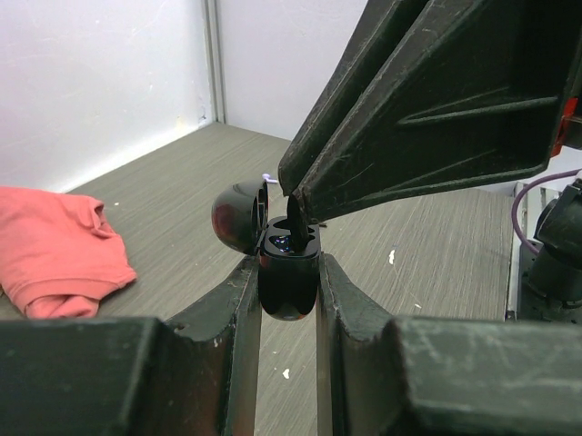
Query: depth of the surface at (x=325, y=75) relative to the surface at (x=222, y=253), how much more
Use metres. Leave out the unit.
Result: 0.262
Query: The surface at (x=65, y=198) or the surface at (x=65, y=60), which one's closer?
Result: surface at (x=65, y=198)
Query: Would the surface at (x=365, y=205) be more than 0.06 m from the camera in this shot? Yes or no?
Result: Yes
Query: Who is nearer to the camera, the surface at (x=202, y=322) or the surface at (x=313, y=169)?
Result: surface at (x=202, y=322)
